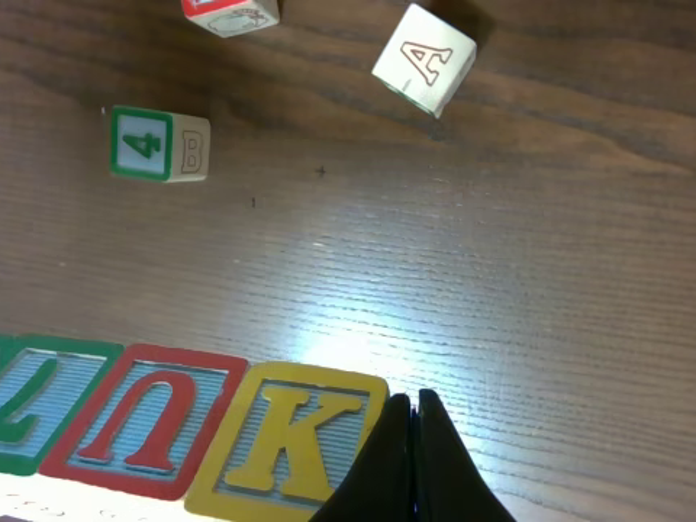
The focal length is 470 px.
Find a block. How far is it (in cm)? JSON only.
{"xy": [422, 67], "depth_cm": 18.0}
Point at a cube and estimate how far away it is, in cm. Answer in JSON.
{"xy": [161, 139], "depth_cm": 19.9}
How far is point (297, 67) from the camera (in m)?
0.215
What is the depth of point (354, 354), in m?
0.238
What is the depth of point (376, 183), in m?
0.220
